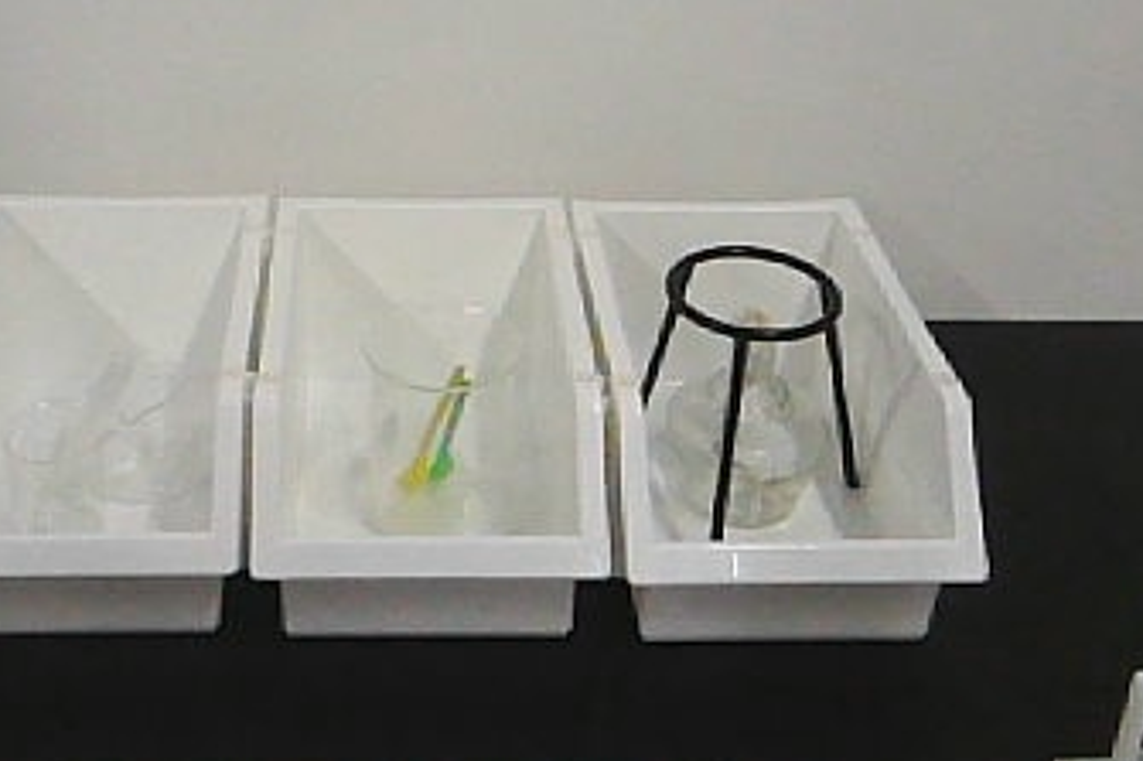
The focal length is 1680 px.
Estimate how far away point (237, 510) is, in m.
0.730
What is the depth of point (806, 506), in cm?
83.8
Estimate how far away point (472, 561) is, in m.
0.721
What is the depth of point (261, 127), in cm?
95.4
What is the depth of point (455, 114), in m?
0.949
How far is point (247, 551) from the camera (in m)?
0.722
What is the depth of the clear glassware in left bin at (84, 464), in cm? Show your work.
Opposite edges: (1, 464), (168, 464)
Physical size ≈ 8.4 cm
Size in pixels = 168 − 1 = 167 px
Distance = focal length × physical size / size in pixels = 1680 × 8.4 / 167 = 84.5 cm
